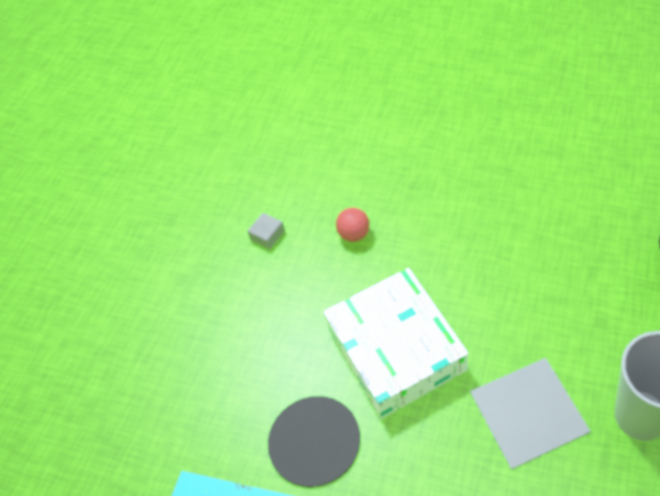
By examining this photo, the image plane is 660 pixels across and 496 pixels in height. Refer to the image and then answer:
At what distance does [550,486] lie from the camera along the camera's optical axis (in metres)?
0.776

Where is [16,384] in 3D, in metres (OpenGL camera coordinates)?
(-0.352, -0.154, -0.927)

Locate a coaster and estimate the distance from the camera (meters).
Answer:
(314, 441), 0.834 meters

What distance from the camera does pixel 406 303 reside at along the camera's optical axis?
0.869 metres

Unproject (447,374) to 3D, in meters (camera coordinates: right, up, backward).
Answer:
(0.128, -0.137, -0.840)

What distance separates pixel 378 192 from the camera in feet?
3.337

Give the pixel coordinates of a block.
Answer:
(266, 230)

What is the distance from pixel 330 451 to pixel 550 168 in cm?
46.5

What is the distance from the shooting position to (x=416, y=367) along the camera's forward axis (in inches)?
32.44

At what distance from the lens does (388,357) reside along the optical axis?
2.739 feet

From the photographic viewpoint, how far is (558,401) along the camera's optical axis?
2.697 ft

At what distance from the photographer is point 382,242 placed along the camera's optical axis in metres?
0.972

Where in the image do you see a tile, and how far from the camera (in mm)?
(530,412), 820 mm

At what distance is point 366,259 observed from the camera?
960 millimetres
